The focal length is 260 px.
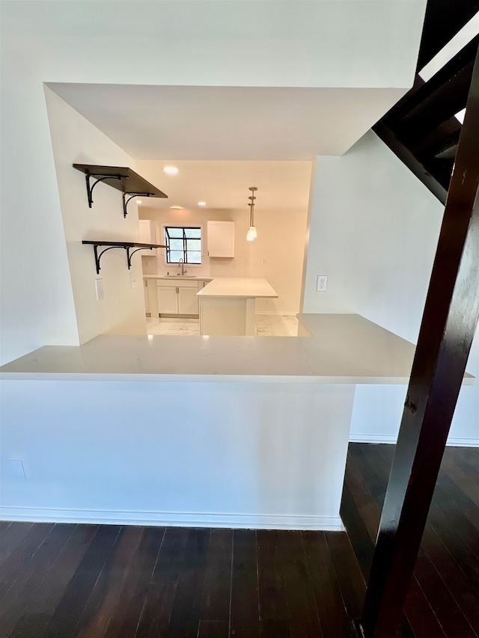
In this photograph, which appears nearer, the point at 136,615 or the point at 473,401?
the point at 136,615

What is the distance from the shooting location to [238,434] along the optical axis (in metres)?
1.33

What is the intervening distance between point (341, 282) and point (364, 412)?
1096 millimetres

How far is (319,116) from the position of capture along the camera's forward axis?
1155 mm

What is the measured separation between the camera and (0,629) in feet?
3.40

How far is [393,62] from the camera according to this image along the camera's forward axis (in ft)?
3.08

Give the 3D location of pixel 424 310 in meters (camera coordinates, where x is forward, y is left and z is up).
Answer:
(0.71, -0.51, 0.02)

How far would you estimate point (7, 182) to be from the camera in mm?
1127

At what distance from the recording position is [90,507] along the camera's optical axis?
4.73 feet

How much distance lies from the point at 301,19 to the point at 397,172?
117 cm

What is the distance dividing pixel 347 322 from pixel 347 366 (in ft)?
2.32

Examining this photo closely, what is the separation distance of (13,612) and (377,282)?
8.54ft

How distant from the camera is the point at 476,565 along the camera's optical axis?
1302mm

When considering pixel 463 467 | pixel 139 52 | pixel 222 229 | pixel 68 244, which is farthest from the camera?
pixel 222 229

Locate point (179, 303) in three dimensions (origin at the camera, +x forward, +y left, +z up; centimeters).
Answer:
(569, 132, 35)

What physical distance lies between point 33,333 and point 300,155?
1842 millimetres

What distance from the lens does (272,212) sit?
229 inches

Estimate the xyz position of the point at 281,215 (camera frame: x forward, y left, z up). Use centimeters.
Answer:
(588, -94, 236)

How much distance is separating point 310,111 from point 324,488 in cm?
184

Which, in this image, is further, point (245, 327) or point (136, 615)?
point (245, 327)

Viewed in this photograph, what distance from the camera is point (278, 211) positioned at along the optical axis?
18.5ft

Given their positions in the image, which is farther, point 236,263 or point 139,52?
point 236,263

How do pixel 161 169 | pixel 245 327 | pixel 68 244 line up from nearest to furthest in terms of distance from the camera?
pixel 68 244 → pixel 161 169 → pixel 245 327
